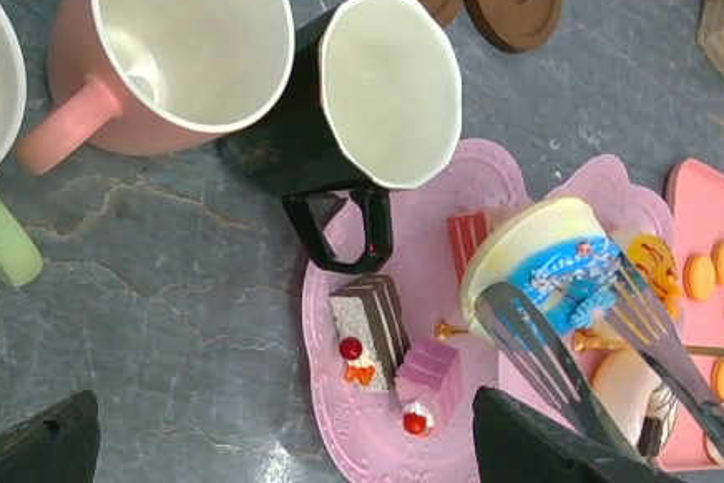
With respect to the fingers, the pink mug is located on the left.
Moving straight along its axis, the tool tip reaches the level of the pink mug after 22.3 cm.
